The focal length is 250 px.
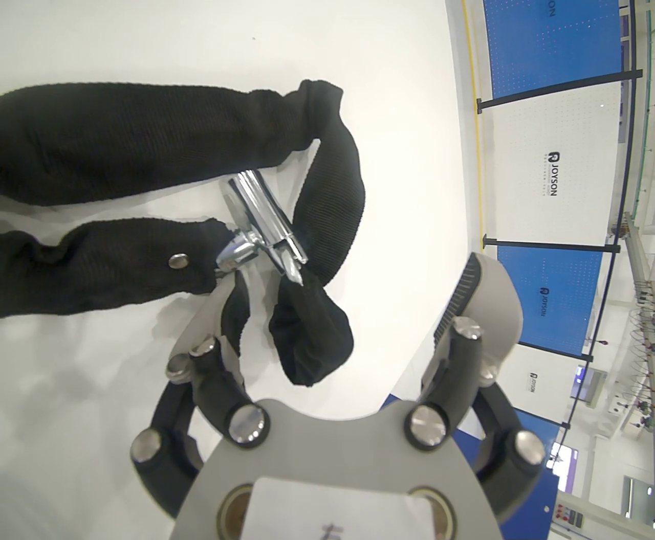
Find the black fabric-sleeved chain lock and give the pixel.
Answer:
[127, 139]

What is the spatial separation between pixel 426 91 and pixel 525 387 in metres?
4.588

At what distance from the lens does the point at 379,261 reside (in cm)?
21.9

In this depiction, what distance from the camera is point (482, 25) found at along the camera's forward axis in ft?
6.584

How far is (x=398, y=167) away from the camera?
0.226 meters

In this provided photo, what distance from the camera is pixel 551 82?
1.910 m

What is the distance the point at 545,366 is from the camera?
9.932 feet

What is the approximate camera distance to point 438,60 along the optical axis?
0.260 meters

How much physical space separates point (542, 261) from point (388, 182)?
10.597 feet

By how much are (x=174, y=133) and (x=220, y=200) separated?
1.40 inches

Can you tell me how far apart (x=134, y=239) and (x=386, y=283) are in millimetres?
196

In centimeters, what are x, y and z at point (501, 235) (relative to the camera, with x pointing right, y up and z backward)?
(191.9, 24.9, -274.3)

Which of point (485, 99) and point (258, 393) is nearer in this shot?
point (258, 393)

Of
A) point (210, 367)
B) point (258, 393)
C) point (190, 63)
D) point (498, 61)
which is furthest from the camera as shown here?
point (498, 61)

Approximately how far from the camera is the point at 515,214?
8.405 feet

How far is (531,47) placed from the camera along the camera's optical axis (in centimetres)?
187.3

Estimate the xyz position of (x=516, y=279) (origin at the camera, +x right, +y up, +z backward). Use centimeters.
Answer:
(216.9, -26.6, -283.2)

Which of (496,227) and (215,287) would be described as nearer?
(215,287)
